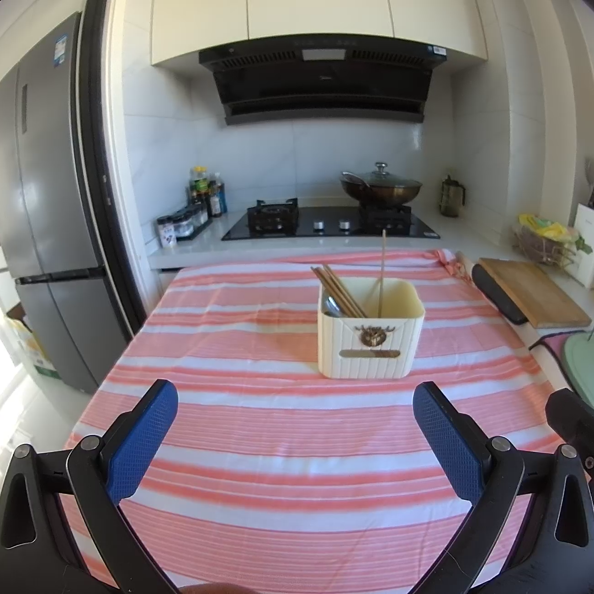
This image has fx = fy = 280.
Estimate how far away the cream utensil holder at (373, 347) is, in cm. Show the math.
Physical span ≈ 15.6 cm
Edges: (317, 328), (421, 328)
Apparent span = 421 - 317 = 104 px
Distance from the camera = focal length * physical span / apparent span = 280 * 15.6 / 104 = 42.0 cm
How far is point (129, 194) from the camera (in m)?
0.733
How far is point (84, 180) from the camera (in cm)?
66.9
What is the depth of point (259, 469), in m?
0.321
